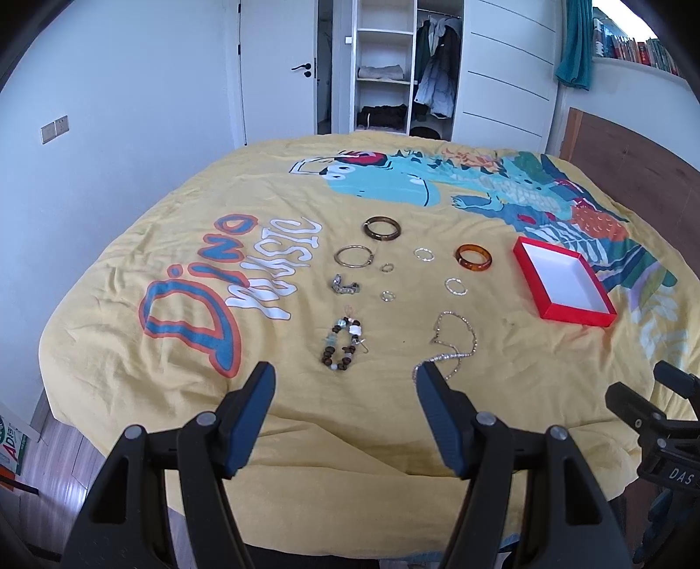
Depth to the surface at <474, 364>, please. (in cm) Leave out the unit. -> 31.4
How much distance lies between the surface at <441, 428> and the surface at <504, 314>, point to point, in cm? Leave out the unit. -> 37.0
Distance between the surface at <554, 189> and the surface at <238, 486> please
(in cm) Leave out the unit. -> 127.2
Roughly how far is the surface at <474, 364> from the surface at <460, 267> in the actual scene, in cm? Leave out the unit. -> 20.9
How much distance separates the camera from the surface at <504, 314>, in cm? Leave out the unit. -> 37.6
